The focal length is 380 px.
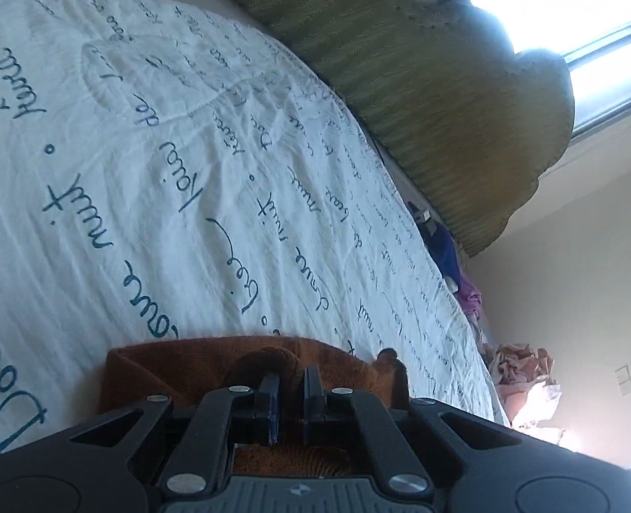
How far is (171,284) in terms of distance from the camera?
157 millimetres

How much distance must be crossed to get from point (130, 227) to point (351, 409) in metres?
0.117

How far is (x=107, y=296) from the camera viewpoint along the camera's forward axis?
126 millimetres

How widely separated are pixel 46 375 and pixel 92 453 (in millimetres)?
56

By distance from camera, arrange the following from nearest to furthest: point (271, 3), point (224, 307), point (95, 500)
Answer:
point (95, 500), point (224, 307), point (271, 3)

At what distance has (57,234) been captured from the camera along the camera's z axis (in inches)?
4.55

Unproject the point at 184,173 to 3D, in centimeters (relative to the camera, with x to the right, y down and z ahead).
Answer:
(-6.9, -4.5, 19.0)

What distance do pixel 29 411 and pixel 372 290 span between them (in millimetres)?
325

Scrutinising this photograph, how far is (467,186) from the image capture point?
1515 millimetres

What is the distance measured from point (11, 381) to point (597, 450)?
2577 millimetres

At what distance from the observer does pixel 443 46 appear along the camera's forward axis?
862mm

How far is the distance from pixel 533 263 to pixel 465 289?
1.342 meters

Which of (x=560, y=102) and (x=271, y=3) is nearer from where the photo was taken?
(x=271, y=3)

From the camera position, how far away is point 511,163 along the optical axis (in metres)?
1.423

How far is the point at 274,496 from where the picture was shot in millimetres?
54

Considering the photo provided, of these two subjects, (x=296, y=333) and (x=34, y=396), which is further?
(x=296, y=333)

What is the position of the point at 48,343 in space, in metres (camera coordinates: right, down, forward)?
(-0.088, 0.027, 0.099)

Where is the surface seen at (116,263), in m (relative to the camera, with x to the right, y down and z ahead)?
(-0.079, 0.002, 0.135)

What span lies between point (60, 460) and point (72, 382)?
0.057m

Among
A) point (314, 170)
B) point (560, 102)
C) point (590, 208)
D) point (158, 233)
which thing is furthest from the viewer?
point (590, 208)

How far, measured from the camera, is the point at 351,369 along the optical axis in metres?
0.249

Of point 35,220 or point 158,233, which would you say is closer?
point 35,220

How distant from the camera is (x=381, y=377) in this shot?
27.9cm
